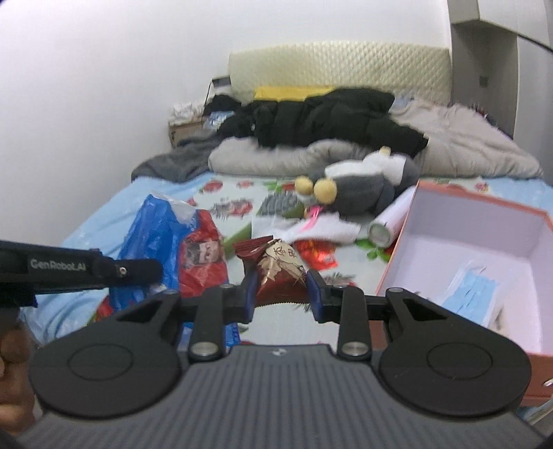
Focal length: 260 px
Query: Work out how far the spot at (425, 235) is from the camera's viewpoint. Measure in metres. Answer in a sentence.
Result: The spot at (425, 235) sits about 0.490 m away.
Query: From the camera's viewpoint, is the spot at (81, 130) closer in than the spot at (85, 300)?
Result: nope
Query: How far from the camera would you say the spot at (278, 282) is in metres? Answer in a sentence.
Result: I'd estimate 0.150 m.
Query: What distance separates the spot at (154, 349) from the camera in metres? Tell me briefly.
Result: Close to 0.057 m.
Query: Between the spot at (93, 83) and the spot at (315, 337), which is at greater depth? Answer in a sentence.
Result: It's the spot at (93, 83).
